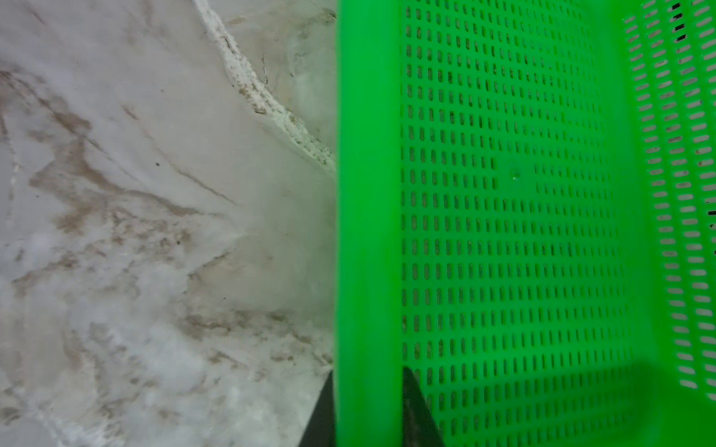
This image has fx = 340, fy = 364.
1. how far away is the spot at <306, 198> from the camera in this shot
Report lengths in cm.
16.8 centimeters
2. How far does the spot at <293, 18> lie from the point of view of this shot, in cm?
17.6 centimeters
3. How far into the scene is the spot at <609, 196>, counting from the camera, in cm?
22.4 centimeters
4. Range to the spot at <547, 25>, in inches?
8.8 inches
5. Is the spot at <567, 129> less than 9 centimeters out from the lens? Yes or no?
no
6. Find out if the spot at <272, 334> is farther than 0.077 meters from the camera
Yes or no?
yes
